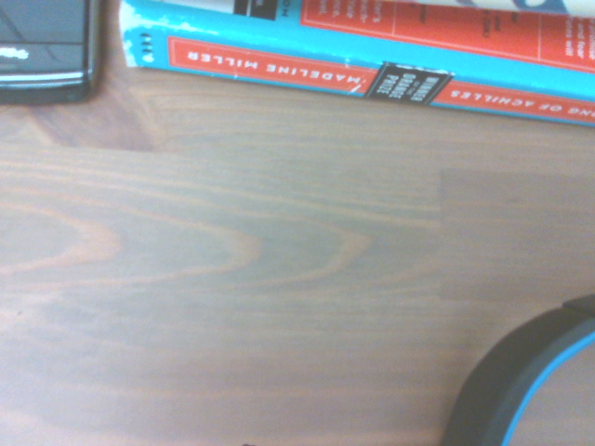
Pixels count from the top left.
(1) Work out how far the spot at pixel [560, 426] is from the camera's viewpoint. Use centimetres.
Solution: About 19.6 centimetres
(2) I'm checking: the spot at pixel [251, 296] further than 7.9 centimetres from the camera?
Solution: Yes
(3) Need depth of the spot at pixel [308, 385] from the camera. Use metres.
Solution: About 0.186 metres
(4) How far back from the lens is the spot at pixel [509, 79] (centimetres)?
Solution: About 17.7 centimetres
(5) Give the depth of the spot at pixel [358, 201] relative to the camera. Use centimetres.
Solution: About 19.5 centimetres
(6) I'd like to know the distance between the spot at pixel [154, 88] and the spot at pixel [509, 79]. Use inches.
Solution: About 4.5 inches
